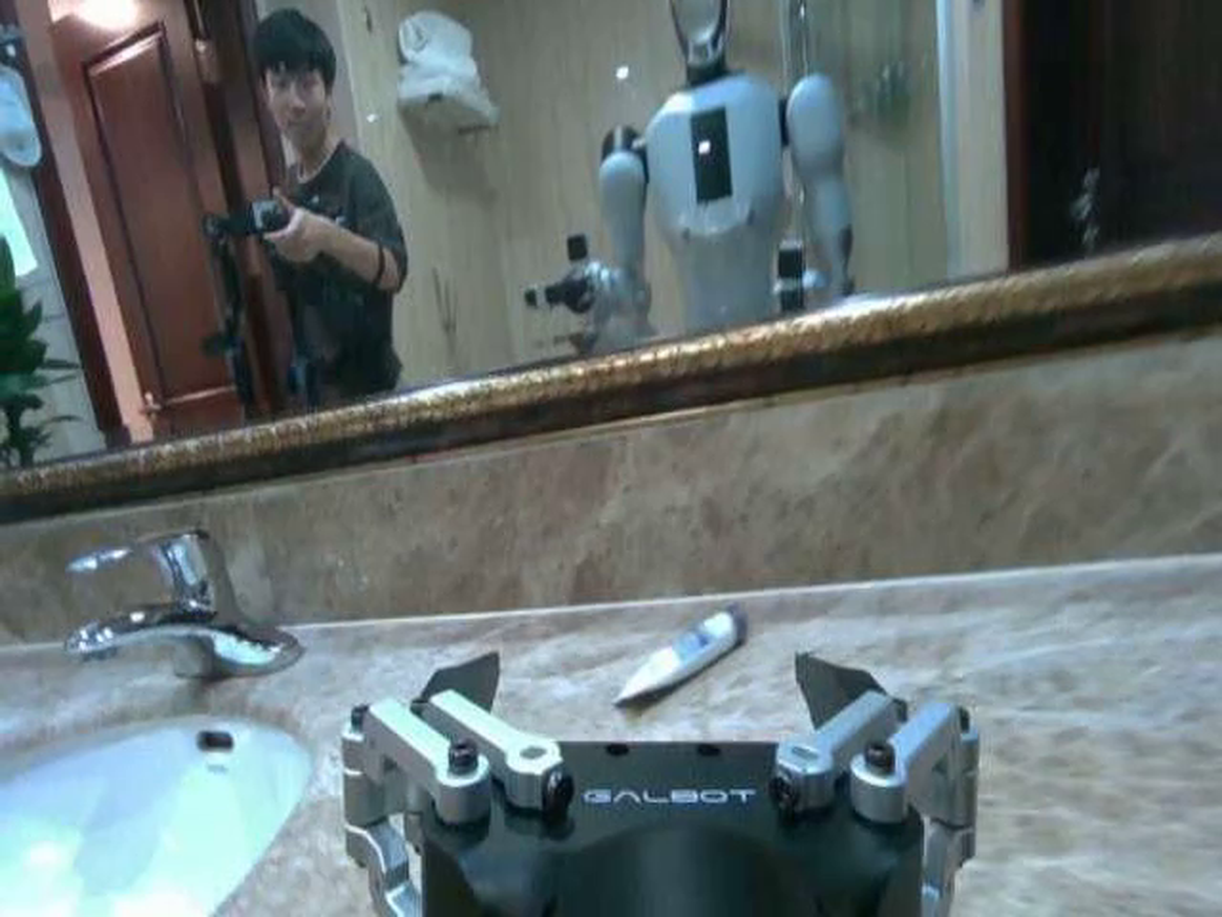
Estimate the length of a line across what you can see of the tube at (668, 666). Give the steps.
Actual size ≈ 11.1 cm
Opposite edges: (617, 698), (744, 619)
Apparent size = √((744 - 617)² + (698 - 619)²) = 150 px
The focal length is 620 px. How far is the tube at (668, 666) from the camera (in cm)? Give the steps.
Depth = focal length × actual size / apparent size = 620 × 11.1 / 150 = 45.9 cm
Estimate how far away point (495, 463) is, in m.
0.602
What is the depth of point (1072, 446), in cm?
47.2
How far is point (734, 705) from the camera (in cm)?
42.6
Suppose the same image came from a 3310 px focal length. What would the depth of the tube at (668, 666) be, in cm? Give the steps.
Depth = focal length × actual size / apparent size = 3310 × 11.1 / 150 = 244.9 cm
